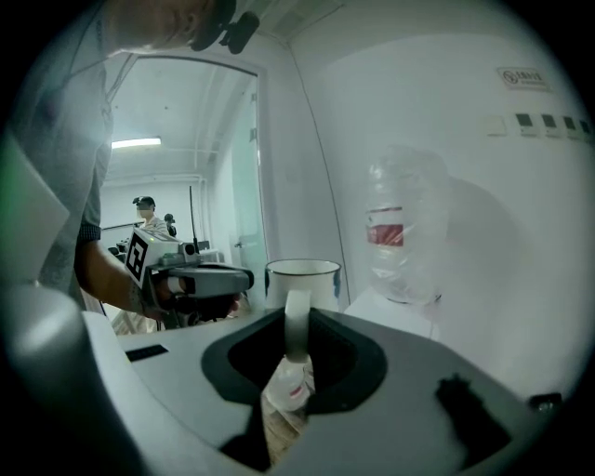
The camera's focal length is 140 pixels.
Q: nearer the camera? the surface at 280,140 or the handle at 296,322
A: Going with the handle at 296,322.
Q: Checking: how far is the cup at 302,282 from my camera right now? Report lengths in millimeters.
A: The depth is 108 millimeters.
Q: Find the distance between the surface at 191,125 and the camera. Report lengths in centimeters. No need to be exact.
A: I'd estimate 200 centimeters.
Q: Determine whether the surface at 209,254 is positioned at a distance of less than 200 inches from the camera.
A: Yes
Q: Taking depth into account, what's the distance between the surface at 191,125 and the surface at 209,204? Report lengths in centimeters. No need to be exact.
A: It comes to 211 centimeters.
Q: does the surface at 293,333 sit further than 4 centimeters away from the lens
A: Yes
